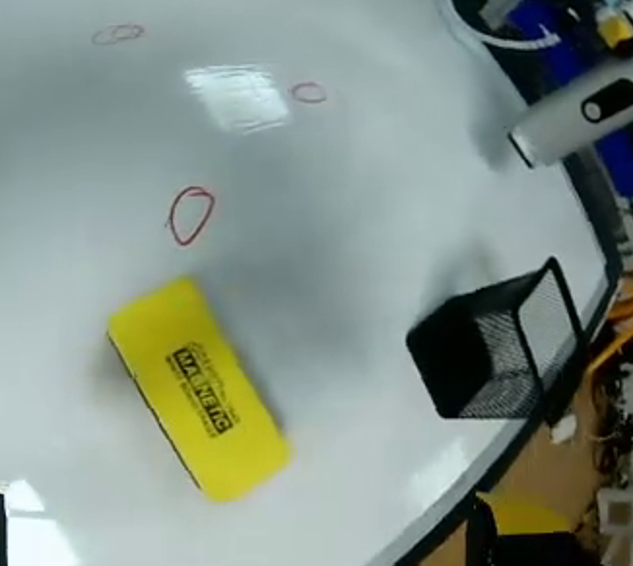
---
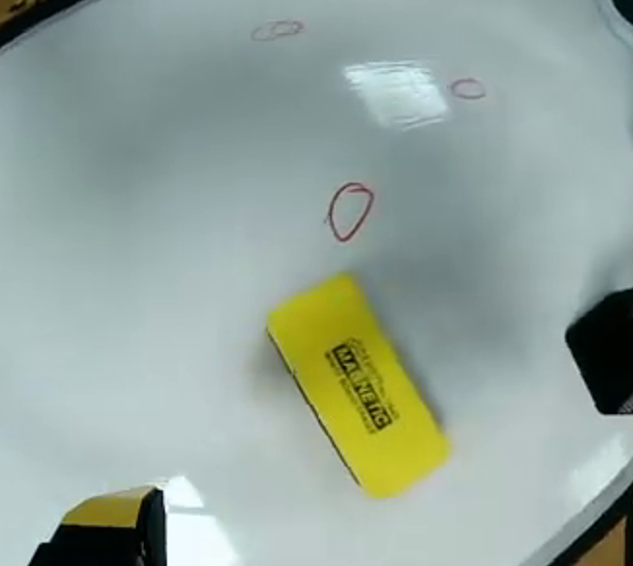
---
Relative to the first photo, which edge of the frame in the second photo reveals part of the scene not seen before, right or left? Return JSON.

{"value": "left"}

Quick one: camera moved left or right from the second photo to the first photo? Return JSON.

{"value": "right"}

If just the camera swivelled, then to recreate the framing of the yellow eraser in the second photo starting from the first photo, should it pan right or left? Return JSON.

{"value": "left"}

